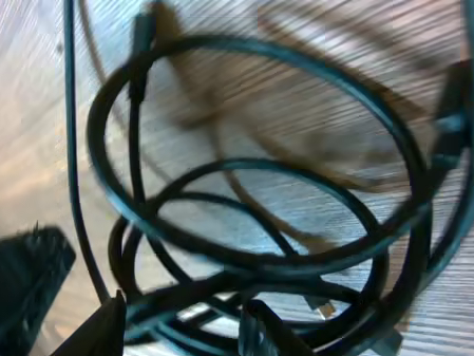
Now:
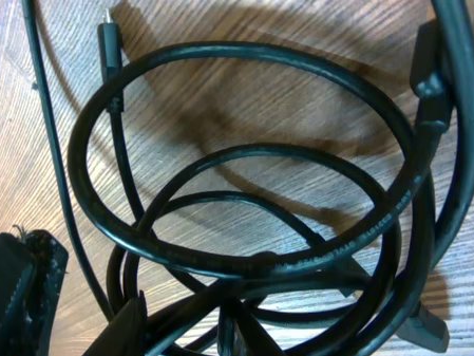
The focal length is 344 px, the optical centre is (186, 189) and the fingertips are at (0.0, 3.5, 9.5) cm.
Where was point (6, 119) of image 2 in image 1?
[22, 68]
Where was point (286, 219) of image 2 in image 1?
[273, 234]
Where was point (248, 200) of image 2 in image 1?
[243, 209]
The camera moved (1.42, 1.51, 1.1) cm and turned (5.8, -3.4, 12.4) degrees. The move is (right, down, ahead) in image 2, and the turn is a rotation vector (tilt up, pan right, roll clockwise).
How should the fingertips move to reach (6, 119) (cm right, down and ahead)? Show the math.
Same point in image 1: (22, 68)
Lens distortion: small
With the camera's turn undone = (22, 68) rotated by (-5.8, 3.4, -12.4) degrees = (33, 142)
Disparity in x = 33 - 6 = 27 px
Pixels from centre = 33 - 186 = -153 px
Depth = (focal length * move right - pixels from centre * move ahead) / disparity = (344 * 1.42 - (-153) * 1.1) / 27 = (488.48 - (-168.3)) / 27 = 656.78 / 27 = 24.3 cm
Right of the camera = (x - centre x) * depth / focal length = (6 - 186) * 24.3 / 344 = -12.7 cm
Down from the camera = (y - centre y) * depth / focal length = (119 - 189) * 24.3 / 344 = -4.9 cm
From the fingertips = (right, down, depth) - fingertips = (-12.7, -4.9, 24.3) - (0.0, 3.5, 9.5) = (-12.7, -8.4, 14.8) cm
Between the fingers? no
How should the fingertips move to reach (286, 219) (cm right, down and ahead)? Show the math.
Same point in image 1: (273, 234)
Lens distortion: small
With the camera's turn undone = (273, 234) rotated by (-5.8, 3.4, -12.4) degrees = (308, 248)
Disparity in y = 248 - 219 = 29 px
Pixels from centre = 248 - 189 = 59 px
Depth = (focal length * move down - pixels from centre * move ahead) / disparity = (344 * 1.51 - 59 * 1.1) / 29 = (519.44 - 64.9) / 29 = 454.54 / 29 = 15.7 cm
Right of the camera = (x - centre x) * depth / focal length = (286 - 186) * 15.7 / 344 = 4.6 cm
Down from the camera = (y - centre y) * depth / focal length = (219 - 189) * 15.7 / 344 = 1.4 cm
From the fingertips = (right, down, depth) - fingertips = (4.6, 1.4, 15.7) - (0.0, 3.5, 9.5) = (4.6, -2.1, 6.2) cm
Between the fingers? no
